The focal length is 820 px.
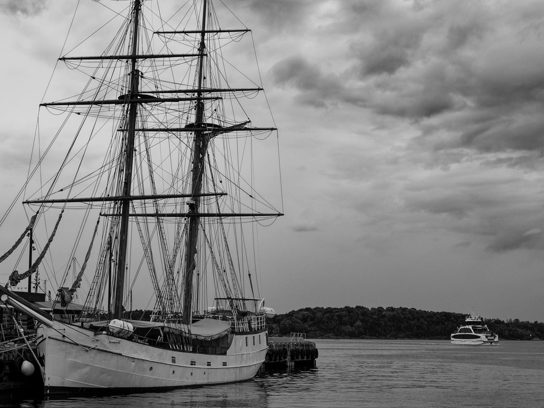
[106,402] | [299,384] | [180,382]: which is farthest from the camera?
[299,384]

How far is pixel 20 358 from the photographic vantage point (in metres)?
49.9

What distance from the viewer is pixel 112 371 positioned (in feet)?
160

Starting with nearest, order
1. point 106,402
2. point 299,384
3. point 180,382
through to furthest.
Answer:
1. point 106,402
2. point 180,382
3. point 299,384

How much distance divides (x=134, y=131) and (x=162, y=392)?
1823 cm

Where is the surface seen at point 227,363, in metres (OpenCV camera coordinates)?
(-3.48, 12.38, 63.52)

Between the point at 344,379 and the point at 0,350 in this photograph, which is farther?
the point at 344,379

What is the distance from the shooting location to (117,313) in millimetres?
54466

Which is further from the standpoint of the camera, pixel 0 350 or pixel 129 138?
pixel 129 138

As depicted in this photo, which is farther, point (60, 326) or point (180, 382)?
point (180, 382)

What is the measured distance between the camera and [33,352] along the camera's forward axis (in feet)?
155

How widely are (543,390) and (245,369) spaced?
23558mm

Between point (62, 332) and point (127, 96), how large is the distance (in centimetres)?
1896

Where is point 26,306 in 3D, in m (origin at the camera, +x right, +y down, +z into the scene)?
(-14.27, 5.98, 47.38)

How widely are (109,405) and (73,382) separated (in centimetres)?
551

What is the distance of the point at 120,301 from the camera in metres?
54.9

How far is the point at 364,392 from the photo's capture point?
189 feet

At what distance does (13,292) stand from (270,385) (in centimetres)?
2522

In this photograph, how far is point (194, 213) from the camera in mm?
68480

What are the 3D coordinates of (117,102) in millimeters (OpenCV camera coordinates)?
(-11038, -7234, 58448)

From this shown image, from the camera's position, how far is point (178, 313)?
206ft

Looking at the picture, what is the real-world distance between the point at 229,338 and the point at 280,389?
6.14 m

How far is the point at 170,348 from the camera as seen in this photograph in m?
54.2
